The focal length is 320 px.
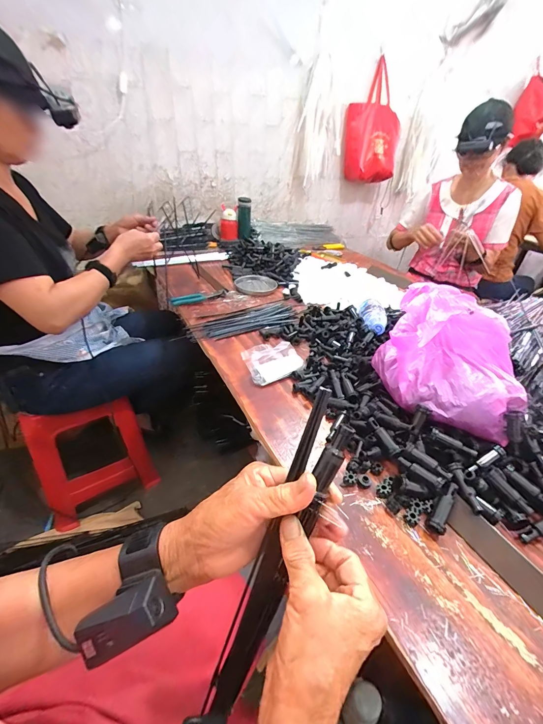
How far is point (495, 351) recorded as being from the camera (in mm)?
537

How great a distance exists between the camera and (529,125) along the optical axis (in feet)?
5.625

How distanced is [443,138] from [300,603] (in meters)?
2.071

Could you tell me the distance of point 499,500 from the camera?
1.370ft

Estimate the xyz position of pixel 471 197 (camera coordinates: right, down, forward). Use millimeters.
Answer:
(828, -679, 1301)

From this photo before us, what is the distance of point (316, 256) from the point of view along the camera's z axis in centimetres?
129.5

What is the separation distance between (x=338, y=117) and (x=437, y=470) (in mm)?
1553

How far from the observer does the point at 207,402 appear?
55.02 inches

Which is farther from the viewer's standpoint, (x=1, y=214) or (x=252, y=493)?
(x=1, y=214)

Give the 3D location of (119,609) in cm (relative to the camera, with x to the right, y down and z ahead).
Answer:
(-10.6, 17.4, 22.1)

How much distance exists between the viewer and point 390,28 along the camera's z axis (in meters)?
1.314

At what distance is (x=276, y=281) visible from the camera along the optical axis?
104.7 centimetres

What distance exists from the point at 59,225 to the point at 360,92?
1.347 metres

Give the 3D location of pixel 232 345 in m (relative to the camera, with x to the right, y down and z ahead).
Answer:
(-0.093, -0.041, 0.753)

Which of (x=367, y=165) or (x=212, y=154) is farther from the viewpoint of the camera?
(x=367, y=165)

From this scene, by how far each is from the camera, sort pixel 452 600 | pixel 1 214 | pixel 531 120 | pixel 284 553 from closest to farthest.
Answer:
1. pixel 284 553
2. pixel 452 600
3. pixel 1 214
4. pixel 531 120

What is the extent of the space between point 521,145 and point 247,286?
1527 mm

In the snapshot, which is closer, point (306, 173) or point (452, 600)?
point (452, 600)

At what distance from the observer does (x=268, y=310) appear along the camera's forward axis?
883 mm

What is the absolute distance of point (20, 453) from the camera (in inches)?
53.68

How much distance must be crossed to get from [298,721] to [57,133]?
1.361 meters

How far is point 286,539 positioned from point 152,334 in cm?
95.4

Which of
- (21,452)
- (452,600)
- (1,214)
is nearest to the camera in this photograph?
(452,600)
